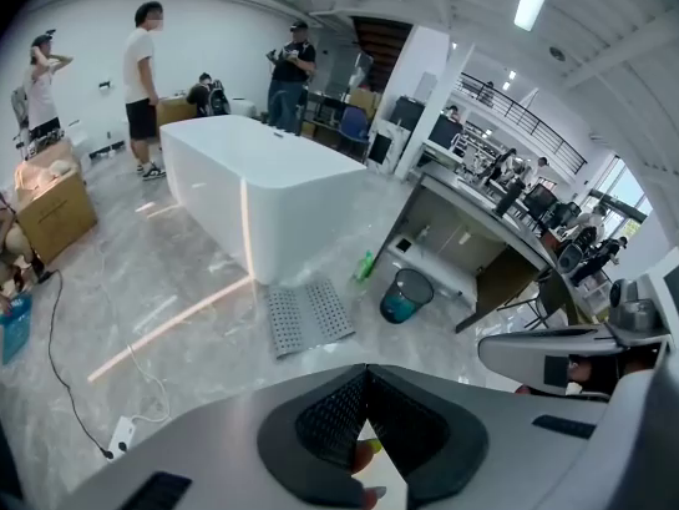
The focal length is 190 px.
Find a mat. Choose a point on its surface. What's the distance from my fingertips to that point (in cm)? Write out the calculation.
Where the fingertips would meet: pixel (379, 358), depth ~ 11.0 cm
Mat: pixel (307, 316), depth ~ 93.1 cm
Ahead = object depth - fingertip depth = 93.1 - 11.0 = 82.1 cm
Right of the fingertips ~ -31.3 cm
Down from the fingertips ~ 17.2 cm
Total distance = sqrt(ahead**2 + right**2 + down**2) = sqrt(82.1**2 + (-31.3)**2 + 17.2**2) = 89.5 cm
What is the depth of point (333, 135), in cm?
308.0
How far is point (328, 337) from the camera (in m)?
0.892
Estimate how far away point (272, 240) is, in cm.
76.0
